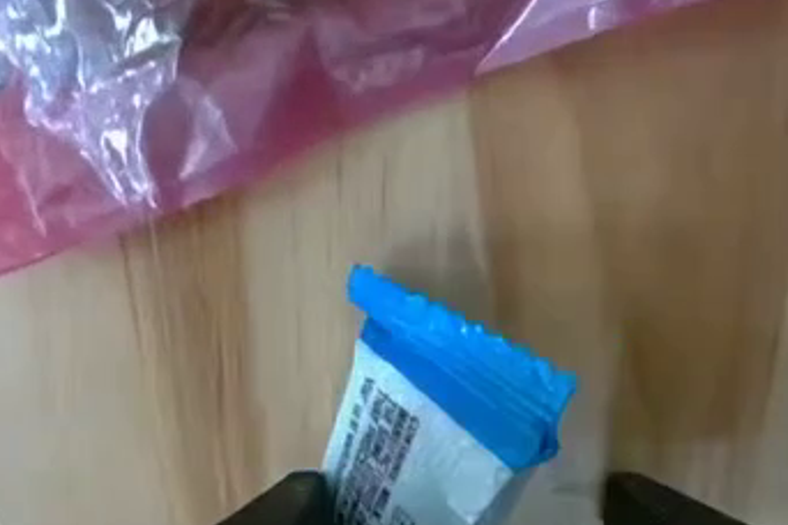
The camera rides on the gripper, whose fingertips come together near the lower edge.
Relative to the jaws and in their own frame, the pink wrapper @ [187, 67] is 0.034 meters left, 0.059 meters up and 0.005 meters back.
